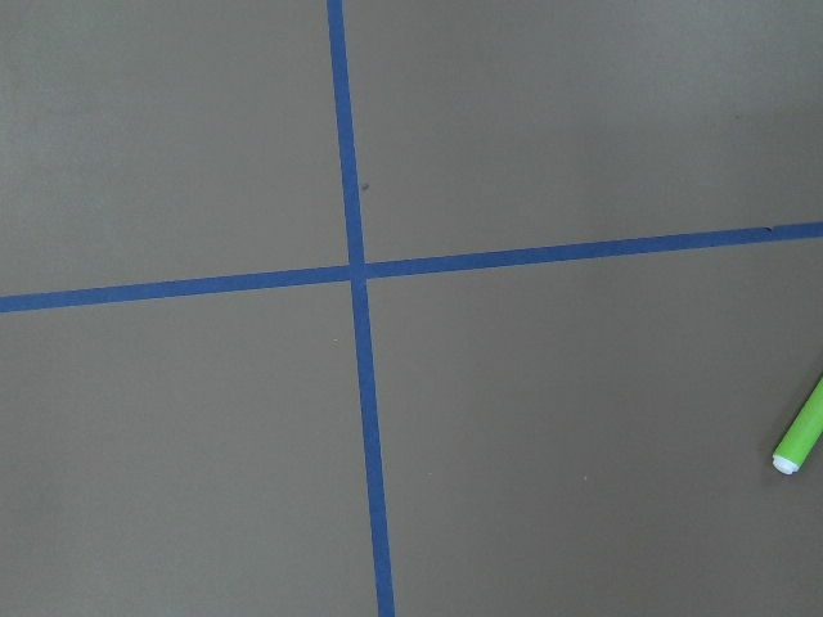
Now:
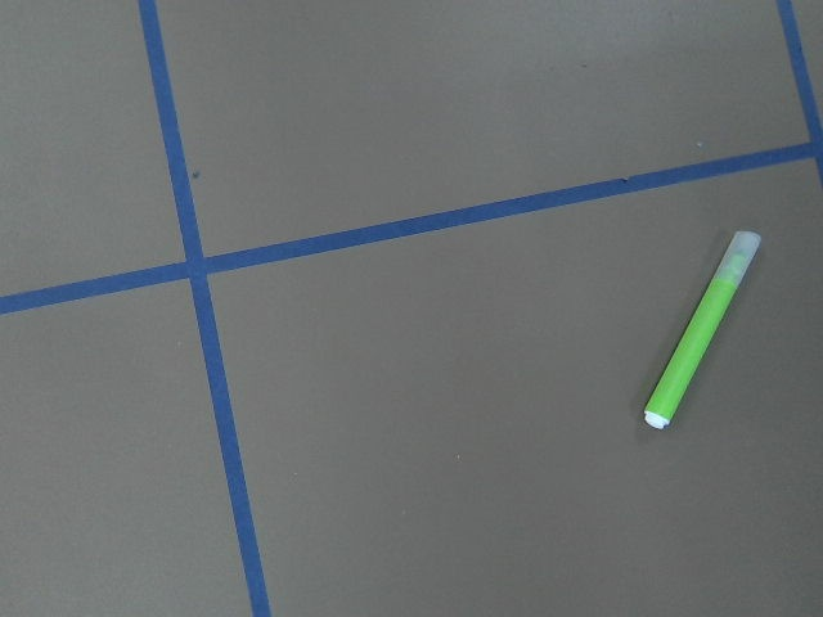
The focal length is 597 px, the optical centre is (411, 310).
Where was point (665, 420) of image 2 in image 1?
[795, 467]
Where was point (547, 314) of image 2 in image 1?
[683, 350]
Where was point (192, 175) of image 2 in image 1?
[361, 187]
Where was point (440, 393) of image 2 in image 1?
[573, 414]
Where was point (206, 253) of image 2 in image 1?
[367, 259]
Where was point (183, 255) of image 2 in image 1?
[346, 259]
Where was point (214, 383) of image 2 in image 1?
[363, 380]
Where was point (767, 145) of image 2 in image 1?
out of view
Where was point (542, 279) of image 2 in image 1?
[680, 316]
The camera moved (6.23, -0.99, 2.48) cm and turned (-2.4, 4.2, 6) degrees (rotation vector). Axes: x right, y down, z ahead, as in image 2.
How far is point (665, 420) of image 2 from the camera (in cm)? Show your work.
Same point in image 1: (795, 467)
Lens distortion: small
With the camera's turn undone = (795, 467) rotated by (2.4, -4.2, -6) degrees = (745, 398)
Shift in x = 745 − 665 = 80 px
Pixels from centre = 745 − 411 = 334 px
Depth = (focal length × move right − pixels from centre × move ahead) ÷ shift = (597 × 6.23 − 334 × 2.48) ÷ 80 = (3719.31 − 828.32) ÷ 80 = 2890.99 ÷ 80 = 36.1 cm
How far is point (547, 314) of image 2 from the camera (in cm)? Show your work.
Same point in image 1: (683, 350)
Lens distortion: small
With the camera's turn undone = (683, 350) rotated by (2.4, -4.2, -6) degrees = (633, 299)
Shift in x = 633 − 547 = 86 px
Pixels from centre = 633 − 411 = 222 px
Depth = (focal length × move right − pixels from centre × move ahead) ÷ shift = (597 × 6.23 − 222 × 2.48) ÷ 86 = (3719.31 − 550.56) ÷ 86 = 3168.75 ÷ 86 = 36.8 cm
